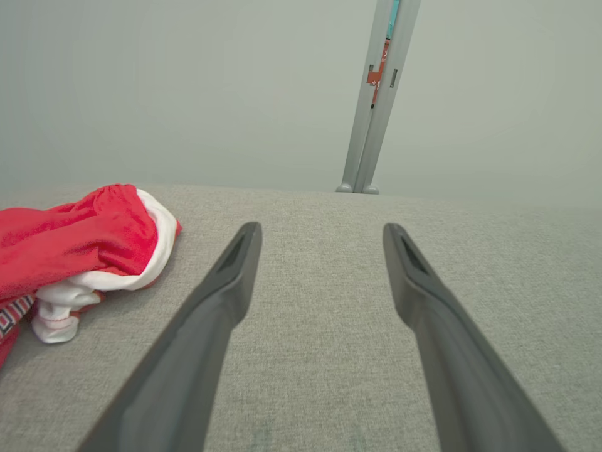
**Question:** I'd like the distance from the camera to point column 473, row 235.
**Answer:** roughly 13.3 in

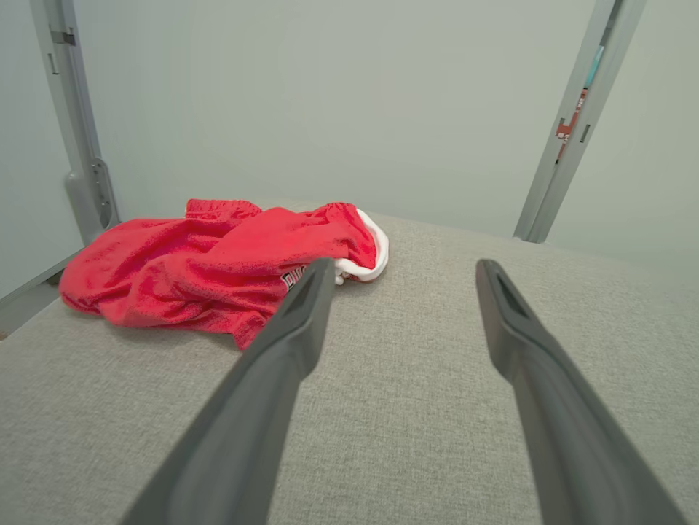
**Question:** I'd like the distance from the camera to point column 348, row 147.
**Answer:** roughly 28.9 in

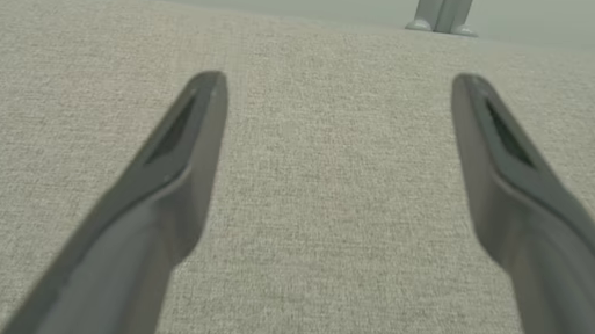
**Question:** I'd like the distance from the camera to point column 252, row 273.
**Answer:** roughly 9.4 in

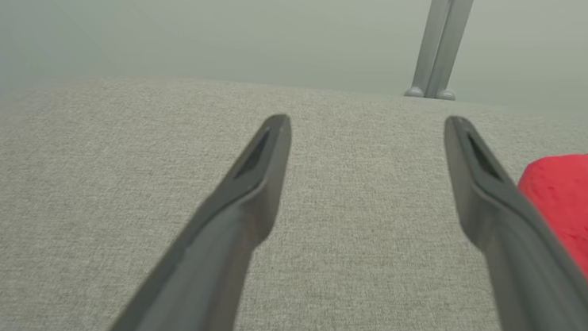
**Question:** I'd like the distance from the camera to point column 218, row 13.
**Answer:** roughly 26.3 in

